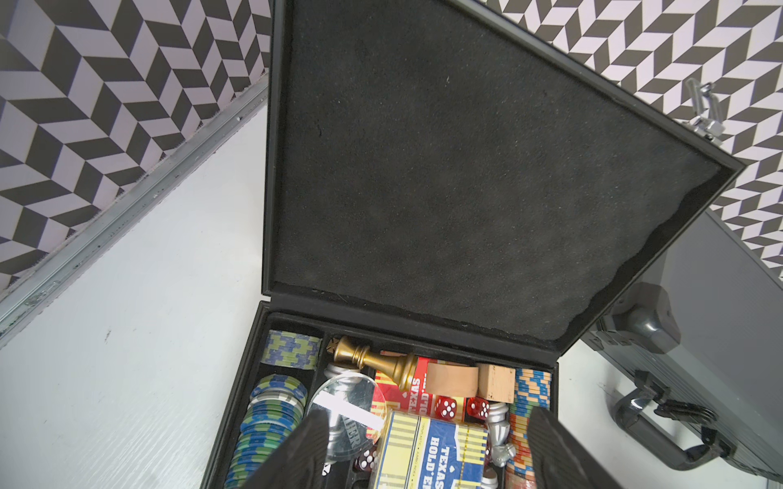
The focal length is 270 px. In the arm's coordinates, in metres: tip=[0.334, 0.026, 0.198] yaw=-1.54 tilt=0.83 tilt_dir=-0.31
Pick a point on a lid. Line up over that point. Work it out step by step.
Lid: at (465, 168)
Where the gripper would land: (336, 364)
Gap right in the image: about 0.061 m
Gap up in the image: about 0.122 m
Image right, in the arm's axes = (cos(yaw), sin(yaw)) = (cos(-1.54), sin(-1.54)) = (0.031, -1.000)
Image up, in the arm's axes = (-sin(yaw), cos(yaw)) = (1.000, 0.031)
Move = gap right * image right + gap up * image up = 0.061 * (0.031, -1.000) + 0.122 * (1.000, 0.031) = (0.124, -0.057) m
New position = tip + move = (0.334, 0.026) + (0.124, -0.057) = (0.458, -0.031) m
Length of the move = sqrt(0.124^2 + (-0.057)^2) = 0.136 m
Lined up before moving (within 0.02 m)? 0.136 >= 0.02, so no
